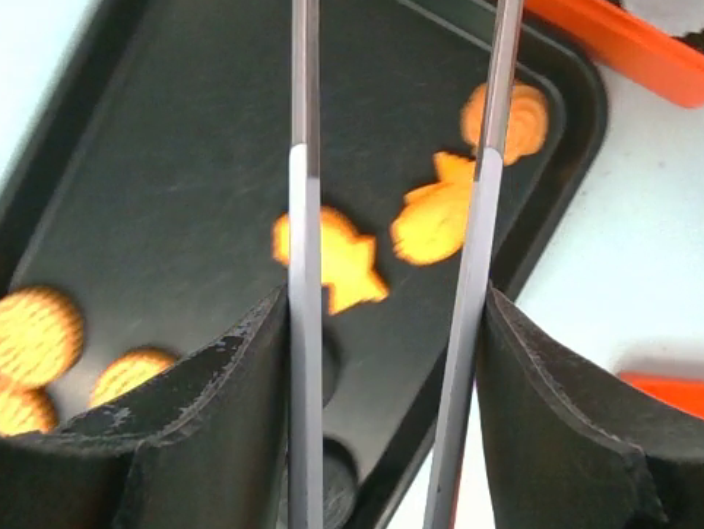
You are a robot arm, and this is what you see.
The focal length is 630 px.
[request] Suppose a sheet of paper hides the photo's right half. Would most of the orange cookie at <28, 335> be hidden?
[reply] no
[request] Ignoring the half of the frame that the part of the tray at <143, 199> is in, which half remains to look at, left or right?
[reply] right
